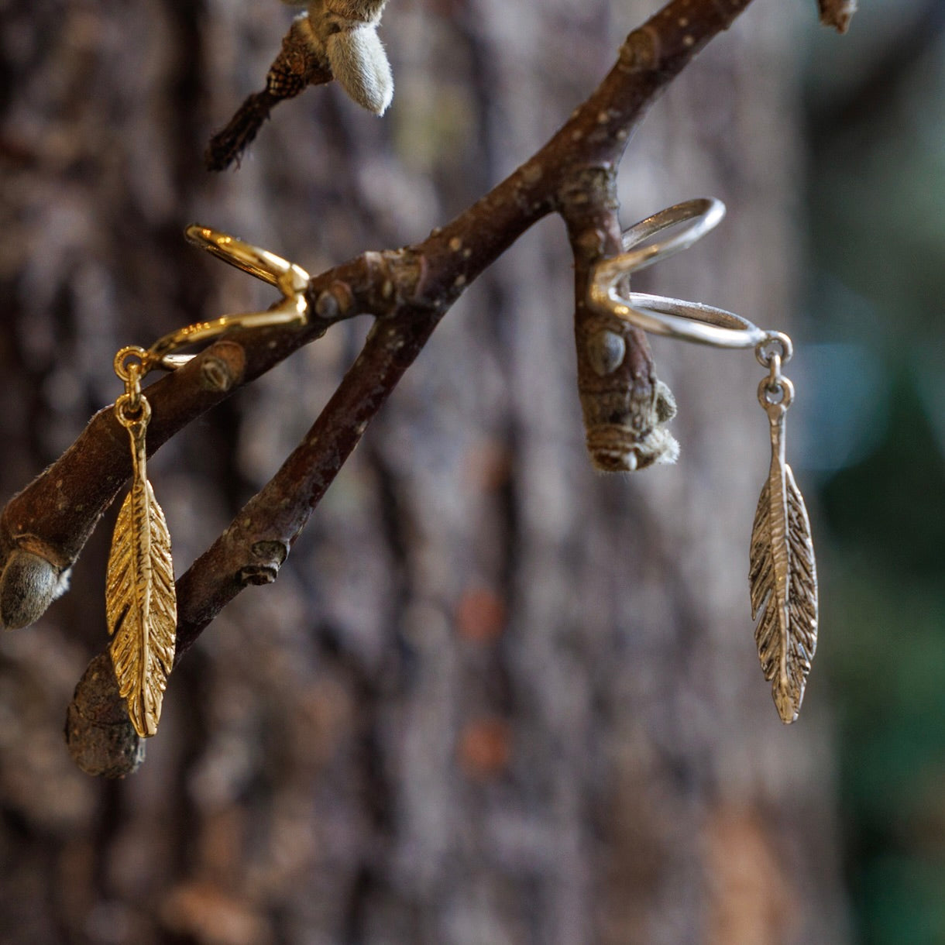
The carved feather detail near (140, 602) — how wide is it in reality? (Unit: inches) Tell me briefly.
Maybe 0.2 inches.
From the image, estimate how long the silver earring really is. (Unit: inches) Answer in a sentence.
I'd say 1.5 inches.
If I'm looking through this camera, how far away is the carved feather detail near (140, 602)? (Unit: inches) Tell me briefly.
Roughly 4.5 inches from the viewpoint.
What's the depth to the silver earring? (Unit: inches) Tell me briefly.
4.8 inches or so.
Estimate the actual length of the carved feather detail near (140, 602). (Unit: inches) Tell me briefly.
0.9 inches or so.
